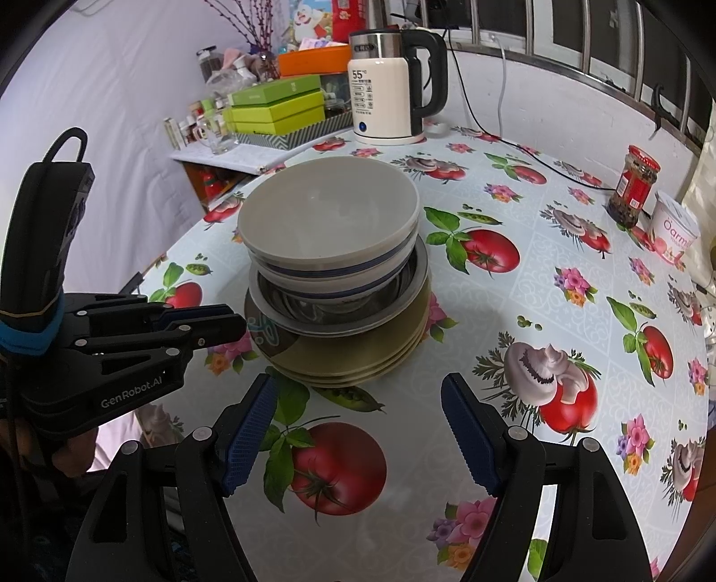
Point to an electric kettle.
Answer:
[385,94]

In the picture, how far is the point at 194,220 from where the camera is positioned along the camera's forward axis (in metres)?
1.024

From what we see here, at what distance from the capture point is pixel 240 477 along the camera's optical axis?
6.8cm

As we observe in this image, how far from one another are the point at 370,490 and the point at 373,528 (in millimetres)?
28

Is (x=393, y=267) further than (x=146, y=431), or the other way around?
(x=146, y=431)

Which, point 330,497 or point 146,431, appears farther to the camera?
point 146,431

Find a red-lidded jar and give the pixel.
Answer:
(631, 188)

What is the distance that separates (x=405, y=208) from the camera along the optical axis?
149mm

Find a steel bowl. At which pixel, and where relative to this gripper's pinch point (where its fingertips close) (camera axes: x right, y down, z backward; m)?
(403,296), offset (0.027, -0.042, -0.038)

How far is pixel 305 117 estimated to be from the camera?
1.687 feet

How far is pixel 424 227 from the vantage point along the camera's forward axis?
11.66 inches

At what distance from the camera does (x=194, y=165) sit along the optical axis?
854 millimetres

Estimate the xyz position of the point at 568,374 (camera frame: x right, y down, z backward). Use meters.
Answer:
(0.176, 0.058, -0.175)

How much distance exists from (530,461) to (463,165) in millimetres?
448

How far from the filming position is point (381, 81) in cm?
35.8

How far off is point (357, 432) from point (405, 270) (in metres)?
0.116

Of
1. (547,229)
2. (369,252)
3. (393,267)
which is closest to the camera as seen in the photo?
(369,252)

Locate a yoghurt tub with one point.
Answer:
(674,233)

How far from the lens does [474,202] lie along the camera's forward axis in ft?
1.050

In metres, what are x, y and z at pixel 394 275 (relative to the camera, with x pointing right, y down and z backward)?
(0.021, -0.017, -0.155)

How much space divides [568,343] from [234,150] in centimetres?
77.5
